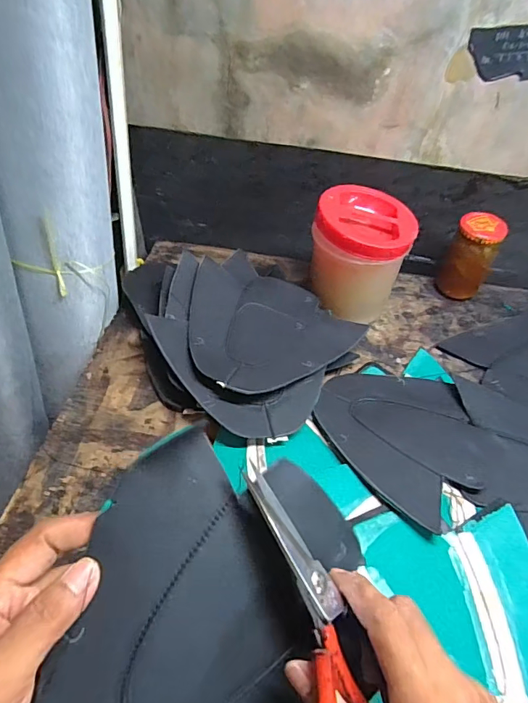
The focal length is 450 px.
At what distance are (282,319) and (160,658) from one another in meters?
0.387

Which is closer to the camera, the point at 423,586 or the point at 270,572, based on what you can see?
the point at 270,572

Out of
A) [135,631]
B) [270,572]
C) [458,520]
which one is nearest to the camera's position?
[135,631]

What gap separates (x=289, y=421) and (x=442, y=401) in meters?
0.178

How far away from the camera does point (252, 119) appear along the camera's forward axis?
62.9 cm

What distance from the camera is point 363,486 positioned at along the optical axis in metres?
0.419

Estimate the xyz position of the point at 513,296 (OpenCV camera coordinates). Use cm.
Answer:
(37.4, -8.2, 68.0)

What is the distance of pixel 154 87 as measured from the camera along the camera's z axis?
0.620 m

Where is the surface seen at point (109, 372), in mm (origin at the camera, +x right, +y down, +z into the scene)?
(-182, 24, 536)

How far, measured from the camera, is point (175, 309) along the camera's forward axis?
1.774 ft

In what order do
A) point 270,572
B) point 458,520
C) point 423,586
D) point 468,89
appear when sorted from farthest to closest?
point 468,89 > point 458,520 > point 423,586 > point 270,572

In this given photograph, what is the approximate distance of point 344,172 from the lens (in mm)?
653

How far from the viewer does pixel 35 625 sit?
0.201 metres

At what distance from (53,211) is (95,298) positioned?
0.113m

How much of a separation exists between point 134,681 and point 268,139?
629 millimetres

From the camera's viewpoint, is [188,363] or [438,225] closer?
[188,363]

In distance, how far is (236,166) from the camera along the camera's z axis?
0.680 meters

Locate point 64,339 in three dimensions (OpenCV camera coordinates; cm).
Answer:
(-24.9, -1.5, 56.6)

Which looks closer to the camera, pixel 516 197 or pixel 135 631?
pixel 135 631

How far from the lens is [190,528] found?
24.7 centimetres

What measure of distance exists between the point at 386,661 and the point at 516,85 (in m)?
0.621

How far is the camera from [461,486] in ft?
1.379

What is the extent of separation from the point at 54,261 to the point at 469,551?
0.505 metres
